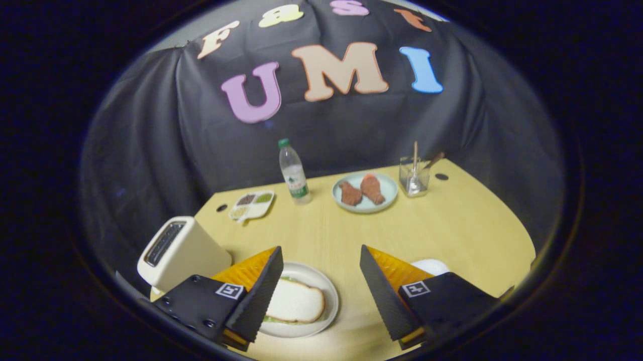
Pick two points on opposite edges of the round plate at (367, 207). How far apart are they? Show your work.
Actual size ≈ 20.8 cm
Edges: (332, 192), (397, 192)
Size in the image = 397 - 332 = 65 px
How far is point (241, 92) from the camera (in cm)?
53.2
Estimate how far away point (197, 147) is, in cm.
65.4
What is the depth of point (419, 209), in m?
0.41
